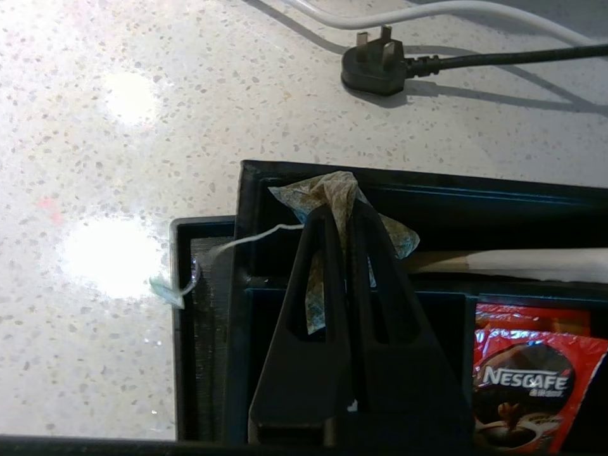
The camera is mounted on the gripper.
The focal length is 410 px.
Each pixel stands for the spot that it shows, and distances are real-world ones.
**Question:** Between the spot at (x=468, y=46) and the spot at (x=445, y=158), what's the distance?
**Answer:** 9.3 centimeters.

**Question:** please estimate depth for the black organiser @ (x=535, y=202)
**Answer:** 14.2 centimeters.

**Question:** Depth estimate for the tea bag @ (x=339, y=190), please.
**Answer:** 12.1 centimeters.

